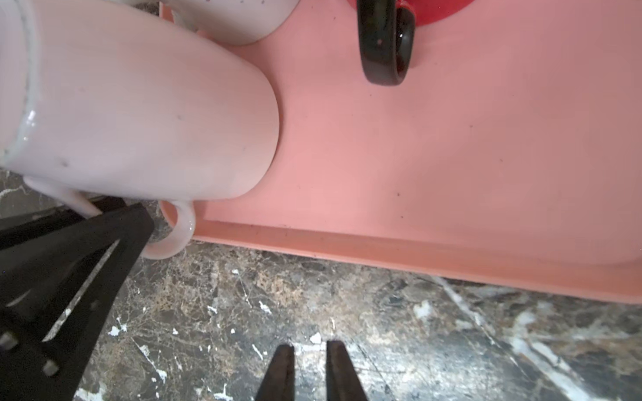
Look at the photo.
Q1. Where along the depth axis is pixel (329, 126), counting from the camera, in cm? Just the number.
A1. 15.9

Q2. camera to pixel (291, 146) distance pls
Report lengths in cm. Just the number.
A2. 16.7

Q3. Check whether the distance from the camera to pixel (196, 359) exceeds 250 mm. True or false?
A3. false

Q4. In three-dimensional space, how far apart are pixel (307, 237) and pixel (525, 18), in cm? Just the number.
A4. 13.8

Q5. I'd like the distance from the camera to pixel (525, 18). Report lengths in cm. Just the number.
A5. 12.6

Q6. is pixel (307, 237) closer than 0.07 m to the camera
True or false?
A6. false

